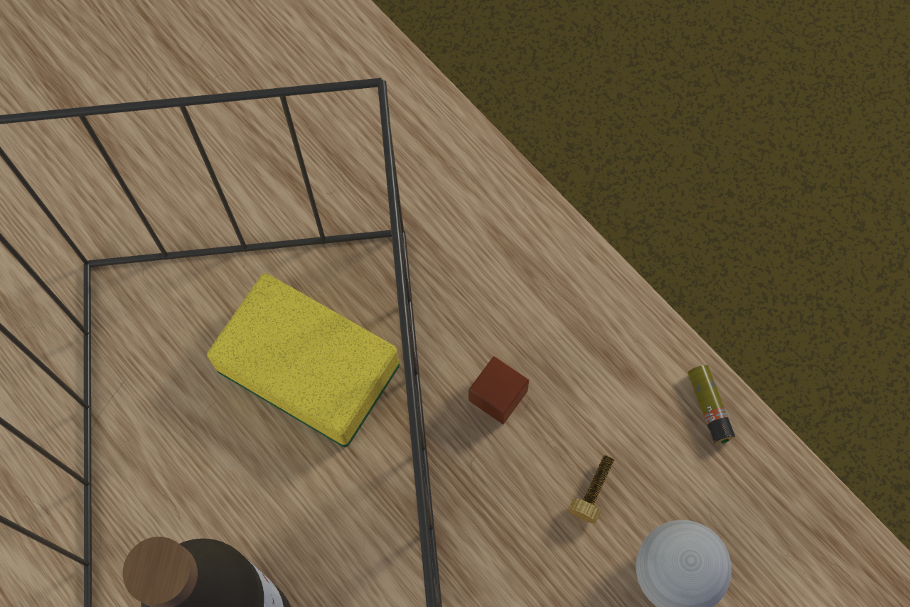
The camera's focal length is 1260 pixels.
> The spot at (775,401) — depth in millimeters? No need to be exact. Answer in a sentence.
In camera coordinates, the spot at (775,401) has a depth of 1783 millimetres.
> Depth reading at the spot at (655,524) in millimeters? No need to be exact. Answer in a sentence.
The spot at (655,524) appears at a camera distance of 795 millimetres.
> Distance of the cube at (498,389) from camera < 600 millimetres?
no
> Range to the battery at (711,404) in millimeters? No need to be exact. Answer in a sentence.
Seen from the camera, the battery at (711,404) lies at a depth of 807 millimetres.
> Give me the depth of the ball at (683,566). Answer in millimeters. No need to be exact. Answer in a sentence.
The camera depth at the ball at (683,566) is 730 millimetres.
